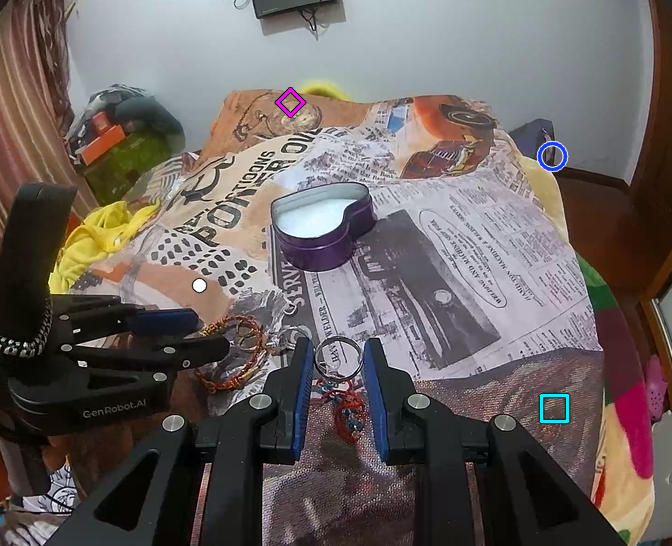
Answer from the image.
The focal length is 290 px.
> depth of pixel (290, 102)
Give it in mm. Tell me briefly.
The camera is 619 mm from pixel (290, 102).
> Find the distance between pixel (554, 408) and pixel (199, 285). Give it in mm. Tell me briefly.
Close to 278 mm.
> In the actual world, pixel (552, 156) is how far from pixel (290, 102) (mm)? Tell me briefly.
~1215 mm
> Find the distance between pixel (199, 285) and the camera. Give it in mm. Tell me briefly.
Looks like 225 mm.
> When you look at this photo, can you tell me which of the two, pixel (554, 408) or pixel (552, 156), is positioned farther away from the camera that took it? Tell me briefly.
Pixel (552, 156).
